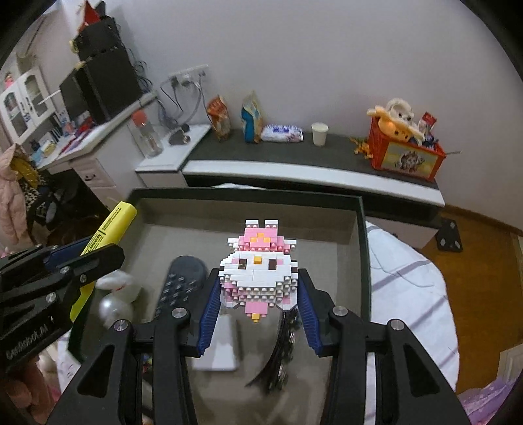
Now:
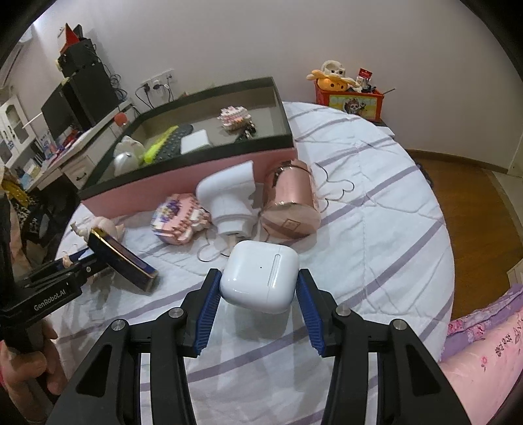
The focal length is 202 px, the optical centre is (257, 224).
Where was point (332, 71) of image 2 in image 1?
[400, 115]
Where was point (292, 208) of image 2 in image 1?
out of view
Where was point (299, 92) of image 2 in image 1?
[351, 119]
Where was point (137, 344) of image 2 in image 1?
on the gripper
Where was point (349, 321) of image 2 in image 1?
on the gripper
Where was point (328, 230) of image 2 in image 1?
out of view
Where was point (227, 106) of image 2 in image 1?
hidden
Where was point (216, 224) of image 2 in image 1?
out of view
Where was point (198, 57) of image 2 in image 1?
[240, 56]
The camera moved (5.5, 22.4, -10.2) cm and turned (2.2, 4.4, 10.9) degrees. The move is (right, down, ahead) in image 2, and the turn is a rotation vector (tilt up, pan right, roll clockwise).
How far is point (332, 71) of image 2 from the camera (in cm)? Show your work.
Same point in image 1: (400, 115)
Lens distortion: too large to triangulate
Estimated depth: about 67.1 cm
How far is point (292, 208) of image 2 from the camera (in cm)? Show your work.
Same point in image 1: out of view, so can't triangulate
Estimated depth: about 14.0 cm
